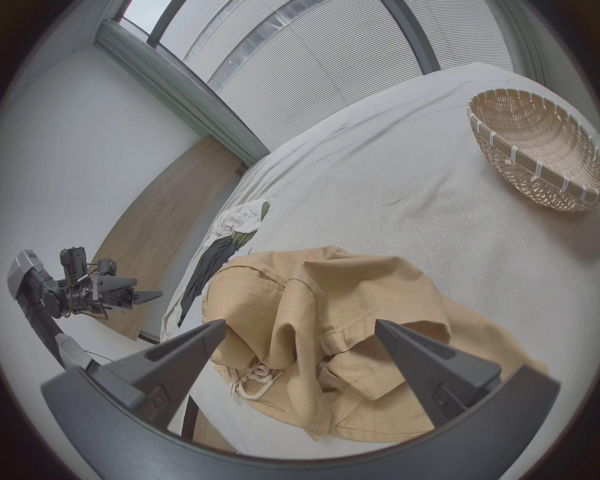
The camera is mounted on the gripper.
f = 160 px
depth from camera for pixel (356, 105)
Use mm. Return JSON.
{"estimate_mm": 721}
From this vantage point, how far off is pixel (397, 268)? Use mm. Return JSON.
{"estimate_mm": 137}
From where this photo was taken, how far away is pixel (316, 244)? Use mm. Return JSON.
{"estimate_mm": 305}
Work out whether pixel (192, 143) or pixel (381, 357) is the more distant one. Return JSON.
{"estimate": "pixel (192, 143)"}
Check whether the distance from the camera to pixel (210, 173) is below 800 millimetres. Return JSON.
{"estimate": false}
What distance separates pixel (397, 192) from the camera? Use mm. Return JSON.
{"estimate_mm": 245}
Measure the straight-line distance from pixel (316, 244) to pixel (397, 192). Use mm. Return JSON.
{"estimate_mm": 173}
